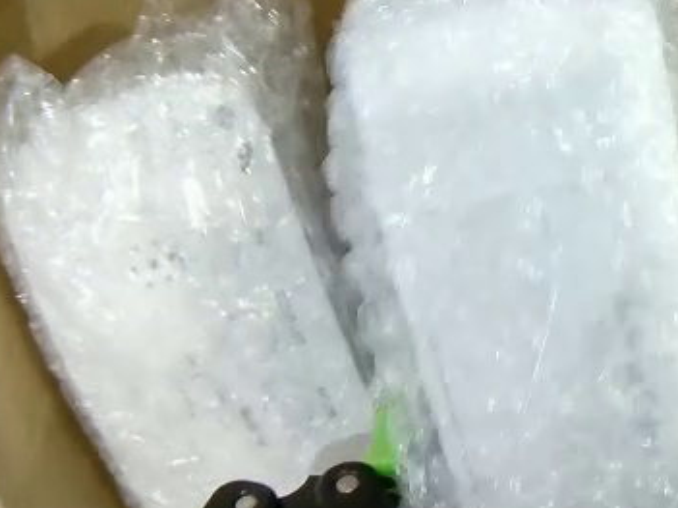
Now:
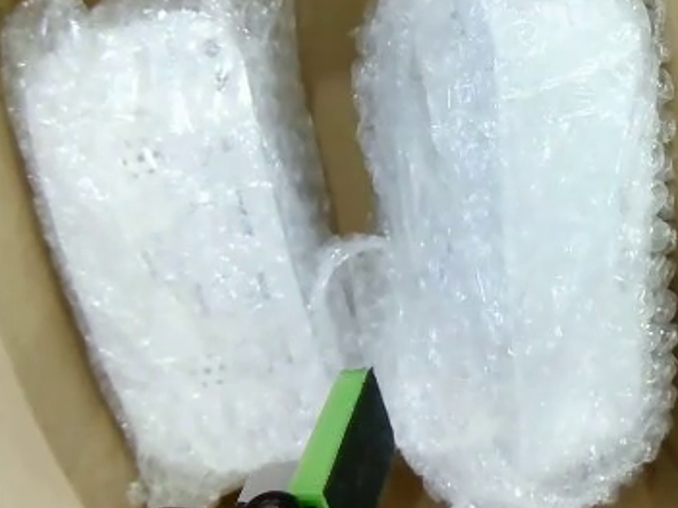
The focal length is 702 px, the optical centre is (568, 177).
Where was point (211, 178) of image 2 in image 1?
[247, 281]
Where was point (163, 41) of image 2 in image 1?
[163, 114]
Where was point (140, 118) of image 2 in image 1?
[148, 216]
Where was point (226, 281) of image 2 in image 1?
[279, 401]
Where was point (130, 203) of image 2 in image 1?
[148, 321]
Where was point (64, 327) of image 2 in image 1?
[89, 470]
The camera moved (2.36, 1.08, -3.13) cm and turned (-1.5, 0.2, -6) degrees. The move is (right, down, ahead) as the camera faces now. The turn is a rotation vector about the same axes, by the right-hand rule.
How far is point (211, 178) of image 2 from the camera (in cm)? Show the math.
Match in image 1: (247, 281)
Lens distortion: too large to triangulate
Estimated depth ~ 16.8 cm
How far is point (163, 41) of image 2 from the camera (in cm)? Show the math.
Match in image 1: (163, 114)
Lens distortion: too large to triangulate
Estimated depth ~ 15.6 cm
